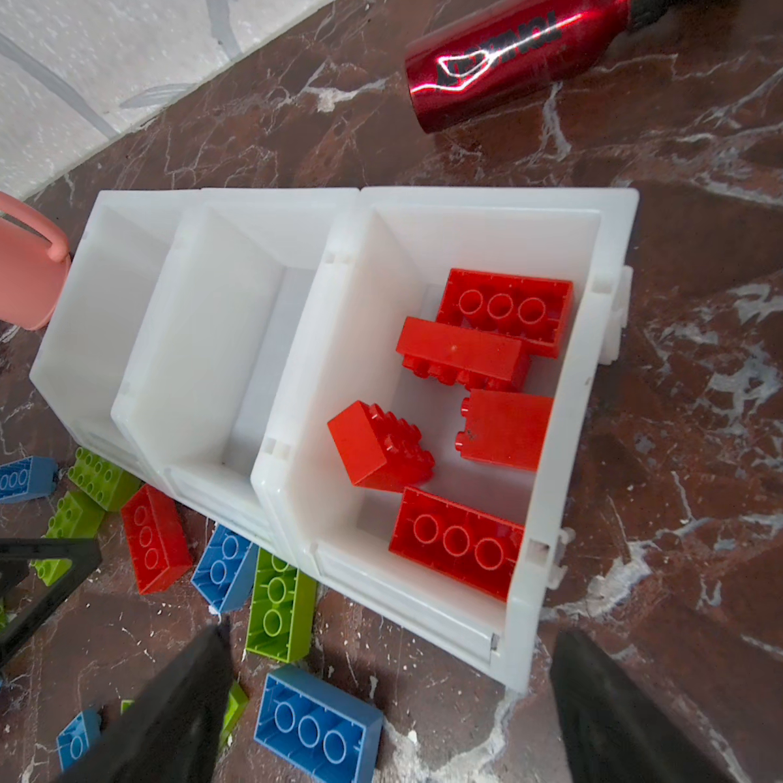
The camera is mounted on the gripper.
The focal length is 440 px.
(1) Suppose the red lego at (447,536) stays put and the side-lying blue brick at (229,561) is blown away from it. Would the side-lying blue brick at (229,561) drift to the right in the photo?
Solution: no
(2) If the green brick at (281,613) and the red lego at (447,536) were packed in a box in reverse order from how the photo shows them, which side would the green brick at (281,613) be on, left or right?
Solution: right
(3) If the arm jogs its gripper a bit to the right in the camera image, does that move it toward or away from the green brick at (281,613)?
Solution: away from
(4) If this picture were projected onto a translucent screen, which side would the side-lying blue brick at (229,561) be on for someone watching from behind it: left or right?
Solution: right
